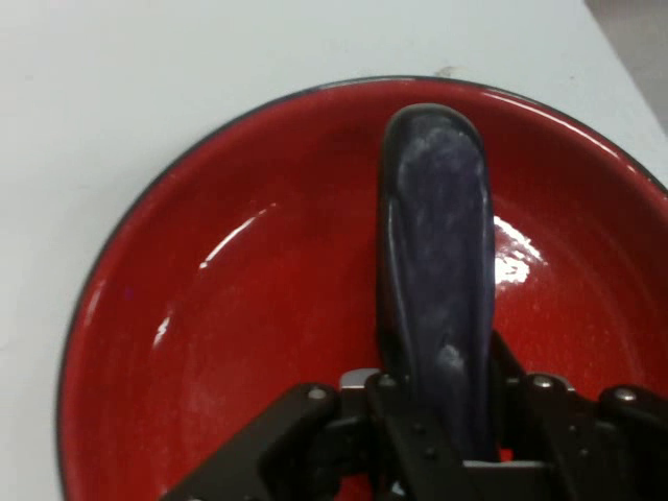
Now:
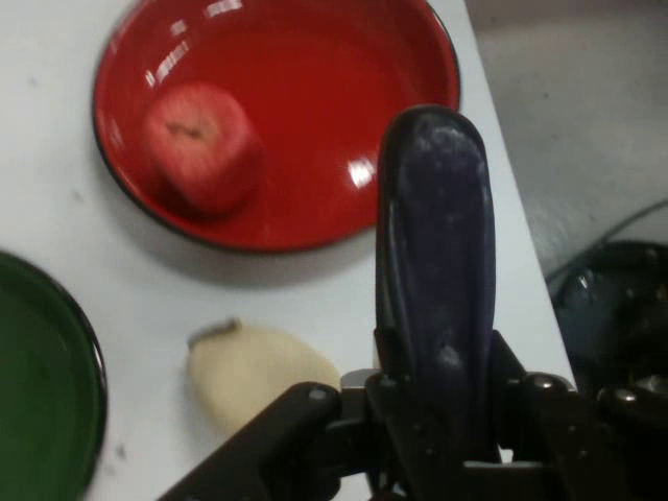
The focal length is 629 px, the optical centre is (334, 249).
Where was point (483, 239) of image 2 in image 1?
moved
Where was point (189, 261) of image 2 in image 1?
out of view
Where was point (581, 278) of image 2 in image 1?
out of view
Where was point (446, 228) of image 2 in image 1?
moved
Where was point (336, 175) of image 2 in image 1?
out of view
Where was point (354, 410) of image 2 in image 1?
on the gripper
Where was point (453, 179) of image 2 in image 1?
moved
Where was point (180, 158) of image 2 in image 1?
out of view
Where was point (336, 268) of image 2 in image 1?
out of view
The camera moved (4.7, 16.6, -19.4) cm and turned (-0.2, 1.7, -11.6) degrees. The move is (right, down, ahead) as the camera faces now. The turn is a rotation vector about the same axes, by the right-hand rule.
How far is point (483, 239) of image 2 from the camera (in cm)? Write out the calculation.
Match in image 1: it moved, so can't triangulate
Depth ≈ 16.3 cm
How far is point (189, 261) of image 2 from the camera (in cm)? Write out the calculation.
Match in image 1: out of view, so can't triangulate
Depth ≈ 41.7 cm
